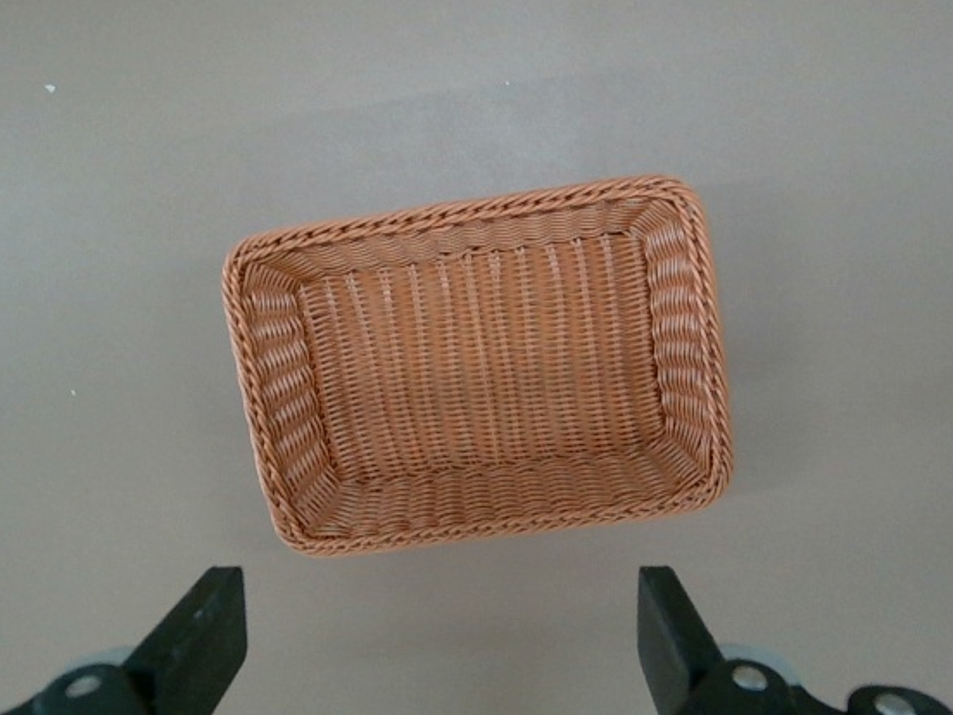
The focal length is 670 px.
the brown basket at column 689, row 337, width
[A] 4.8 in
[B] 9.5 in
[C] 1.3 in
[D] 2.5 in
[B]
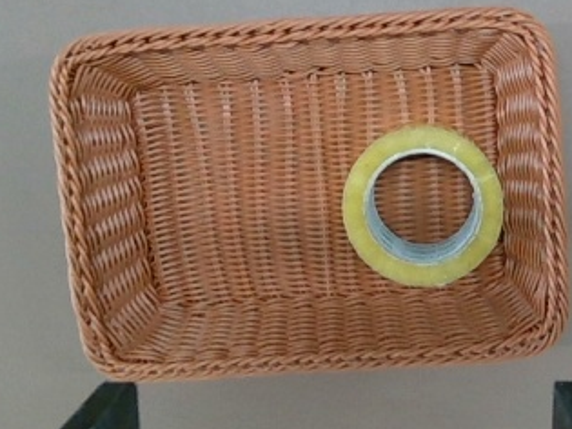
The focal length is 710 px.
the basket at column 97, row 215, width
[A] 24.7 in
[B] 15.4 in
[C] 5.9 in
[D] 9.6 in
[D]
